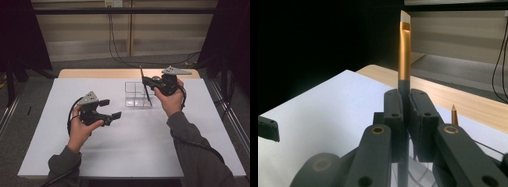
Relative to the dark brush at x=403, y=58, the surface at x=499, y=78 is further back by 1368 mm.
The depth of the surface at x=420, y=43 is 1631 mm.
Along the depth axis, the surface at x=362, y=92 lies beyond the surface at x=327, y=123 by 75 mm.
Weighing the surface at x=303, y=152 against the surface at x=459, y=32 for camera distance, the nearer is the surface at x=303, y=152.
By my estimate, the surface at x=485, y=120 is 325 mm from the camera.
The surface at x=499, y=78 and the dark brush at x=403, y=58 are 1711 mm apart.
